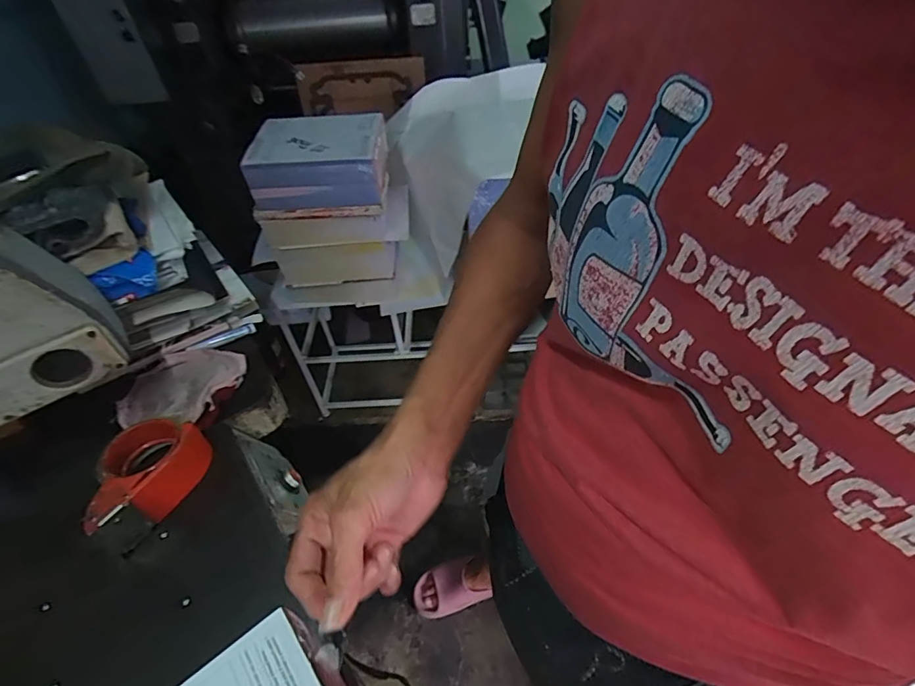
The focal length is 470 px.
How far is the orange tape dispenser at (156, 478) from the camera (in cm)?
53.3
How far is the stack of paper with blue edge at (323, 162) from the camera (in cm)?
106.9
